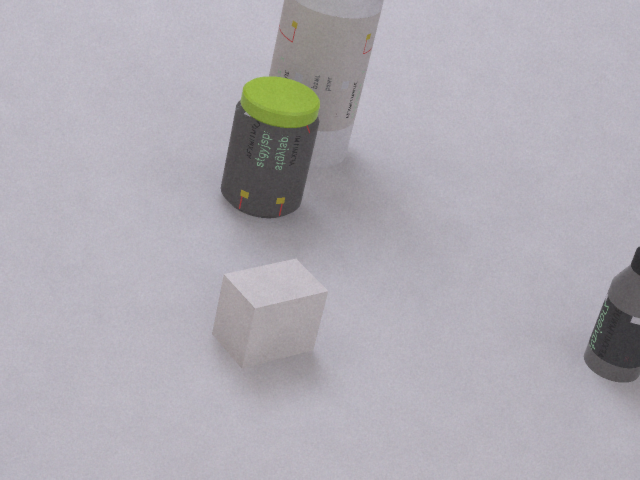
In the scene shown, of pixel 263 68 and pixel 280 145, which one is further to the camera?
pixel 263 68

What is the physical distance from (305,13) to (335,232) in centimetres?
19.5

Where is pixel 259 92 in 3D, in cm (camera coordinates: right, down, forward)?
(-5.1, -12.5, 118.2)

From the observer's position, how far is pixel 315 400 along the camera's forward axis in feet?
3.365

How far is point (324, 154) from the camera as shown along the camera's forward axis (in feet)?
4.285

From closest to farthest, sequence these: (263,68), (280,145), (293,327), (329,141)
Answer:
(293,327) < (280,145) < (329,141) < (263,68)

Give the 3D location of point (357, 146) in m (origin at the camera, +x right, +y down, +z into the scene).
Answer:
(0.037, -0.091, 1.364)

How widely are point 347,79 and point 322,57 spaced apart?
3.5 centimetres

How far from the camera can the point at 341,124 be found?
1296mm

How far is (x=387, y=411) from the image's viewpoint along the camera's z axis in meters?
1.032

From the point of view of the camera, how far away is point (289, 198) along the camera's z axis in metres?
1.212

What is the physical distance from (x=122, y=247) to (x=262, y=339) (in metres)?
0.173

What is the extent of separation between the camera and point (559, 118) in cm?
150.8

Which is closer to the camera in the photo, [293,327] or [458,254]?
[293,327]

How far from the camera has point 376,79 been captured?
4.914ft

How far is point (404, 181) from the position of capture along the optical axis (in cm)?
132.5

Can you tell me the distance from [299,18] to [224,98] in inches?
7.07

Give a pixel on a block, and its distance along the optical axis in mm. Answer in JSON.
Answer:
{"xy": [269, 312], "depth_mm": 1021}
